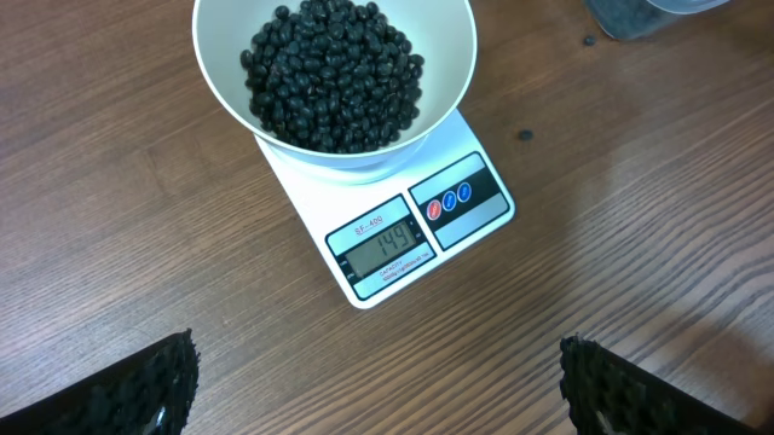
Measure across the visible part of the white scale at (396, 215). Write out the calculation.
Physical span ≈ 15.0 cm
Edges: (306, 226), (471, 131)
Apparent span = √((471 - 306)² + (226 - 131)²) = 190 px
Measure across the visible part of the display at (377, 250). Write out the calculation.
Physical span ≈ 5.1 cm
Edges: (352, 266), (410, 231)
Apparent span = √((410 - 352)² + (266 - 231)²) = 68 px
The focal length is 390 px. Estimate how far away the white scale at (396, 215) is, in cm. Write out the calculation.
Depth = focal length · physical span / apparent span = 390 · 15.0 / 190 = 30.8 cm
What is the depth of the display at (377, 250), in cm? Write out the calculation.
Depth = focal length · physical span / apparent span = 390 · 5.1 / 68 = 29.2 cm
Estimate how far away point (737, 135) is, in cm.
38.0
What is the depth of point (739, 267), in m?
0.351
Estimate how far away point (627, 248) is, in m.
0.340
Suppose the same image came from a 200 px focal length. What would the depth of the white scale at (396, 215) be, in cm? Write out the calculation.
Depth = focal length · physical span / apparent span = 200 · 15.0 / 190 = 15.8 cm
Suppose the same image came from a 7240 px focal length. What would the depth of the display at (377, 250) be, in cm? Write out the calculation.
Depth = focal length · physical span / apparent span = 7240 · 5.1 / 68 = 543.0 cm
